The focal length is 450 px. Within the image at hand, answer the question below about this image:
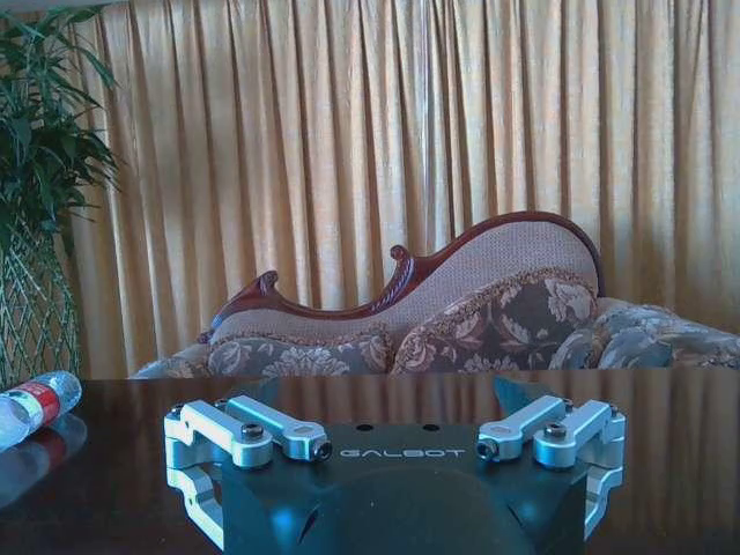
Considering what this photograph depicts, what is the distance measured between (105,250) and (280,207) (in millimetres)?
1059

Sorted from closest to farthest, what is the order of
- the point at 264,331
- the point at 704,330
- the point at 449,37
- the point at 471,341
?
the point at 704,330 → the point at 471,341 → the point at 264,331 → the point at 449,37

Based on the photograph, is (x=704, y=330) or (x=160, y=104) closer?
(x=704, y=330)

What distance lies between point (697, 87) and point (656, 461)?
251.9 centimetres

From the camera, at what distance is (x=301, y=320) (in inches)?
75.10

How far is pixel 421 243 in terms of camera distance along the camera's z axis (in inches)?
94.27

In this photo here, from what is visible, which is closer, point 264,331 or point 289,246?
point 264,331

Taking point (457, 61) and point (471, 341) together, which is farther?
point (457, 61)

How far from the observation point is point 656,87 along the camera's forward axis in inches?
87.80

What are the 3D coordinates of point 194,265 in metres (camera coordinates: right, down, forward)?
(-0.969, -0.083, 2.563)

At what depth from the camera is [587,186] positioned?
2301mm

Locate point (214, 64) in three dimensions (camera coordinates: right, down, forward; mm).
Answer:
(-810, -1159, 2411)

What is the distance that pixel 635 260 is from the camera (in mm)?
2315

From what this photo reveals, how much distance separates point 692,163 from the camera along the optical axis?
2.246 meters

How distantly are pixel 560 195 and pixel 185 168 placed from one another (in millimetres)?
2016

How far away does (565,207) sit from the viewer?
2.334 m

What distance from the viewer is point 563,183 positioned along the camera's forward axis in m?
2.326

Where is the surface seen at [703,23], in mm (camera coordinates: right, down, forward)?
(1637, -1242, 2181)

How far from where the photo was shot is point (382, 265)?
244.2 centimetres

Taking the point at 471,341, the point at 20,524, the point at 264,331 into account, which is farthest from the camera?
the point at 264,331

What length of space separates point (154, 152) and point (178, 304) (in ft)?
2.833

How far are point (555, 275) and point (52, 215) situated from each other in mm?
1993

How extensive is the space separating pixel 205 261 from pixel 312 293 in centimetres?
64.4
